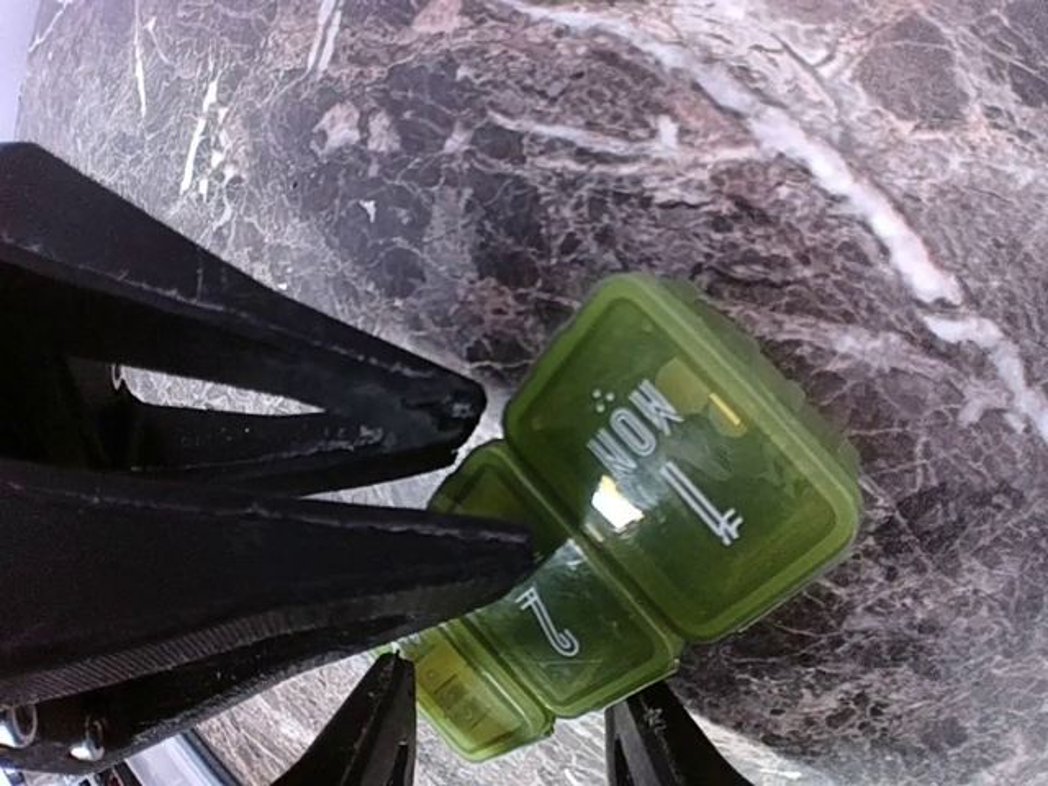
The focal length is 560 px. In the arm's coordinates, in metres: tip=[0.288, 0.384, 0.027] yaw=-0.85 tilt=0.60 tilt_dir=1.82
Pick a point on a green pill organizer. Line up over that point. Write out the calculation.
Green pill organizer: at (675, 475)
Where the gripper would land: (510, 679)
Gap right in the image: about 0.027 m
Gap up in the image: about 0.046 m
Image right, in the arm's axes = (cos(yaw), sin(yaw)) = (cos(-0.85), sin(-0.85)) = (0.660, -0.751)
Image up, in the arm's axes = (-sin(yaw), cos(yaw)) = (0.751, 0.660)
Move = gap right * image right + gap up * image up = 0.027 * (0.660, -0.751) + 0.046 * (0.751, 0.660) = (0.052, 0.010) m
Goal = tip + move = (0.288, 0.384) + (0.052, 0.010) = (0.340, 0.394) m
Distance to move = sqrt(0.052^2 + 0.010^2) = 0.053 m
Lined up before moving (within 0.02 m)? 0.053 >= 0.02, so no
